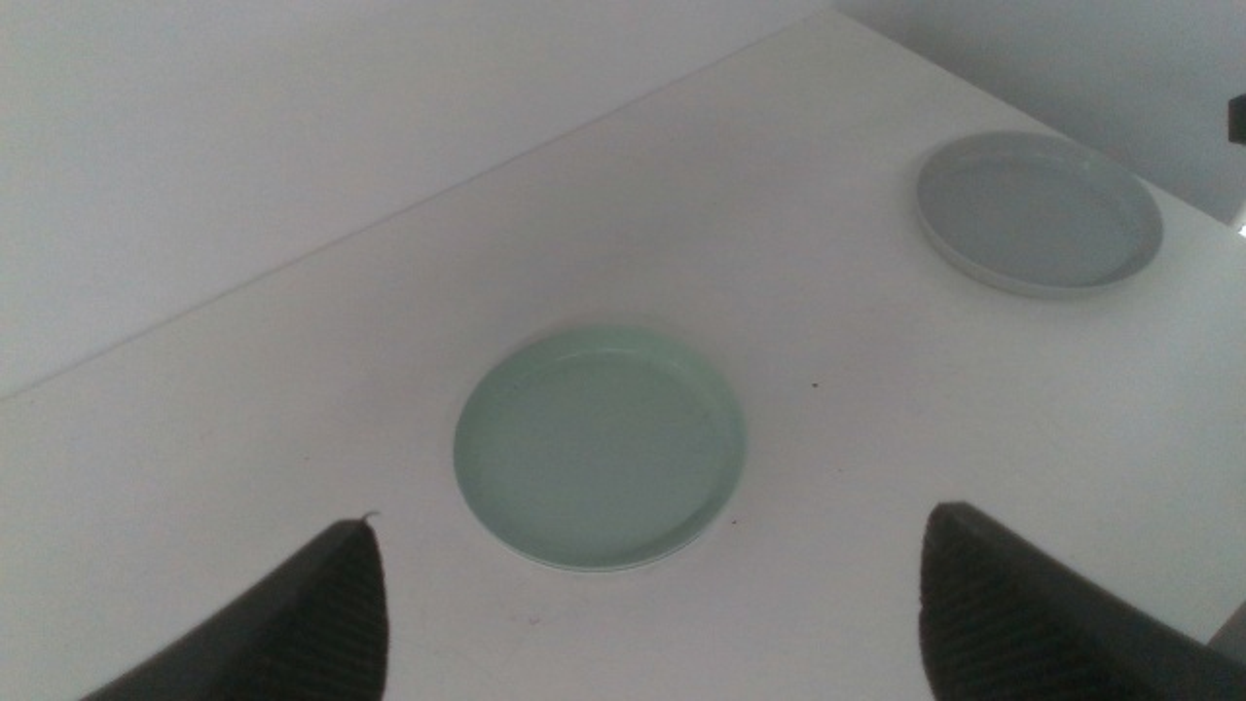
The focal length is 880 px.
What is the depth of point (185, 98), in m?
0.56
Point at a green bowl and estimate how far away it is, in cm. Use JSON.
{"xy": [598, 446], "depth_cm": 57.0}
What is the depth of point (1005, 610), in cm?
9.5
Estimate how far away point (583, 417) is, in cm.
58.5
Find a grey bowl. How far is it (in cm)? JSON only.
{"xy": [1038, 207], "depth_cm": 69.8}
